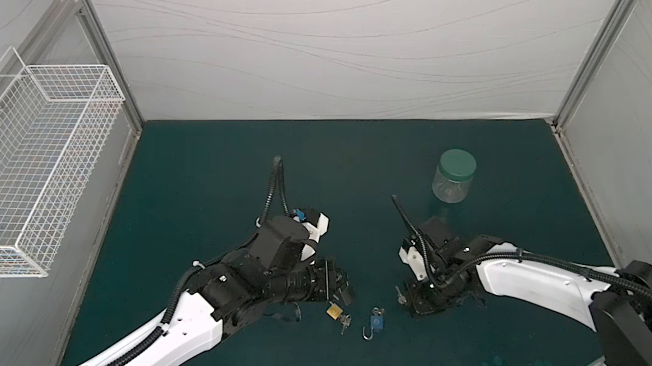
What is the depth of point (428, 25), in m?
1.06
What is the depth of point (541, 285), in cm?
55.2
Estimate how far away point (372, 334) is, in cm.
86.5
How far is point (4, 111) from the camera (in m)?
0.72
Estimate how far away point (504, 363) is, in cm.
83.7
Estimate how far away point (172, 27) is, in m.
1.03
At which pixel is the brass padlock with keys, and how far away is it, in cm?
(333, 310), 89.0 cm
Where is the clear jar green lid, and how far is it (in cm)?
(457, 167), 101.1 cm
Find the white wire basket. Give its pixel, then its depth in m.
(2, 189), 0.699 m
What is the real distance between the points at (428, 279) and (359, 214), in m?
0.17
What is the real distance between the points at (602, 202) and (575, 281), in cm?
71.9
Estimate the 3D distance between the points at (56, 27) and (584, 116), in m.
1.27
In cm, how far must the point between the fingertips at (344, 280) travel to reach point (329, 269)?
10.5
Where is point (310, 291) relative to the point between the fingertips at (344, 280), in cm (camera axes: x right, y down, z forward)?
-5.4, -0.9, -9.6
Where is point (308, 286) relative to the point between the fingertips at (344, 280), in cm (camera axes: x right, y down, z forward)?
-5.7, -1.7, -10.0
